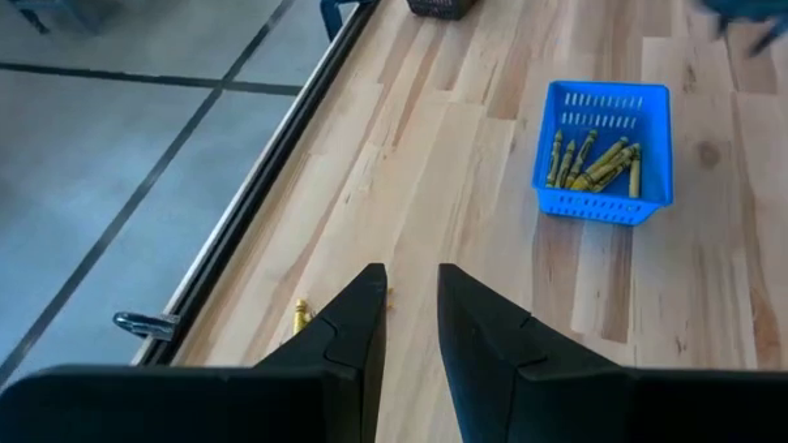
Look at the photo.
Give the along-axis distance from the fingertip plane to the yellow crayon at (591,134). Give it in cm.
about 37.5 centimetres
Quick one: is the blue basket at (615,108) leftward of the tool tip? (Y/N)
N
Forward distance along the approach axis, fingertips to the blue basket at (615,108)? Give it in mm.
about 371 millimetres
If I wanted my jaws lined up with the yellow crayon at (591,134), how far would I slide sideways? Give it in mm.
230 millimetres right
